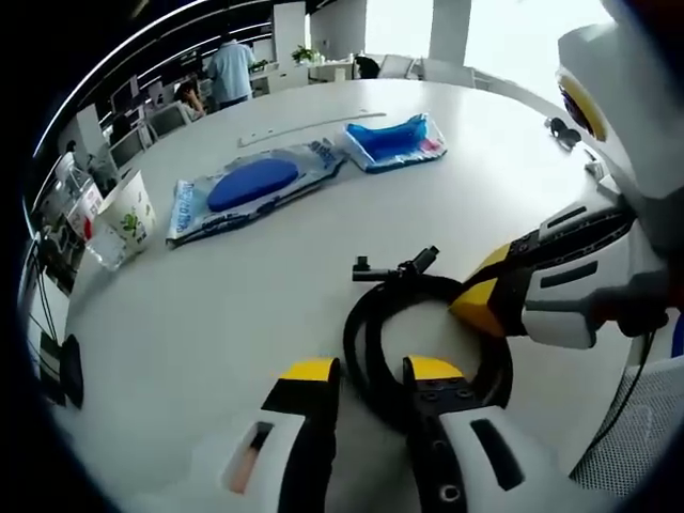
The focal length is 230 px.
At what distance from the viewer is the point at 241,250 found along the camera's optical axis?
175 mm

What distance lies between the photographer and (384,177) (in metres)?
0.238

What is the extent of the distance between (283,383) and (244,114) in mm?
682

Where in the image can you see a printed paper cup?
(128, 214)

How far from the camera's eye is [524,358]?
120mm

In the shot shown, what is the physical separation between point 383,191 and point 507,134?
45.0 cm

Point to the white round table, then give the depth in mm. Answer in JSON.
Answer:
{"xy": [214, 321], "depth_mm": 136}

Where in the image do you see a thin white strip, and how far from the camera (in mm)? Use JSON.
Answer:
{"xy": [310, 126], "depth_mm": 351}

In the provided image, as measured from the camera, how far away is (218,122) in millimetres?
469

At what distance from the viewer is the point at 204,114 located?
4.945ft

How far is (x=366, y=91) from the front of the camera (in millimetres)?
563

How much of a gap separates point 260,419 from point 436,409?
0.060m

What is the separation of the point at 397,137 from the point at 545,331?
0.915 feet

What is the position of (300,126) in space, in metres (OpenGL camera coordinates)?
(-0.115, 0.252, -0.351)

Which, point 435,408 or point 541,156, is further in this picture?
point 541,156

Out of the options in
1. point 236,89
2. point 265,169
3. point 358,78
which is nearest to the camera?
point 265,169

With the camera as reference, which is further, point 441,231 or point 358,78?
point 358,78

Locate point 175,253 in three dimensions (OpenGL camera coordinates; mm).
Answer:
(-193, 10, -174)

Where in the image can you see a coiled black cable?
(374,321)

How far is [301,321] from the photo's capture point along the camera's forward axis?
0.140 m

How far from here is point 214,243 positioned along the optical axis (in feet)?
0.593
